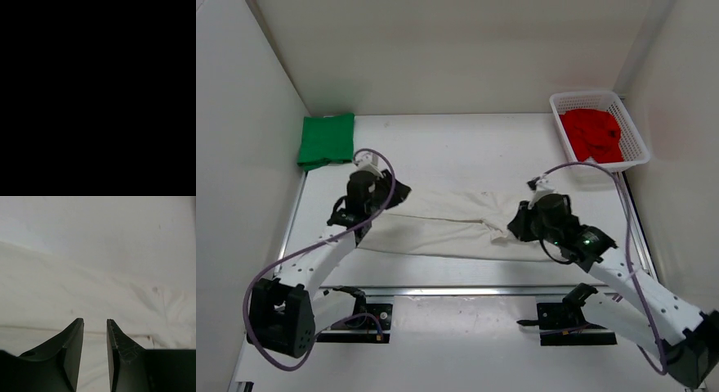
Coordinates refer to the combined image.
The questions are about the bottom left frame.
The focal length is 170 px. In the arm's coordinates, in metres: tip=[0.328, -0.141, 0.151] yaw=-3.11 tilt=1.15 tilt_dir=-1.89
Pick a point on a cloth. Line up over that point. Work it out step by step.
Cloth: at (51, 284)
Going straight down, the gripper lands at: (42, 325)
Gap right in the image ≈ 0.010 m
Gap up in the image ≈ 0.063 m
Image right, in the arm's axes = (cos(yaw), sin(yaw)) = (cos(-3.11), sin(-3.11)) = (-1.000, -0.032)
Image up, in the arm's axes = (-sin(yaw), cos(yaw)) = (0.032, -1.000)
Move = gap right × image right + gap up × image up = 0.010 × (-1.000, -0.032) + 0.063 × (0.032, -1.000) = (-0.008, -0.063) m
Target = tip + move = (0.328, -0.141) + (-0.008, -0.063) = (0.320, -0.204) m
Length of the move = √((-0.008)² + (-0.063)²) = 0.064 m
Lined up already (within 0.02 m)? 0.064 ≥ 0.02, so no
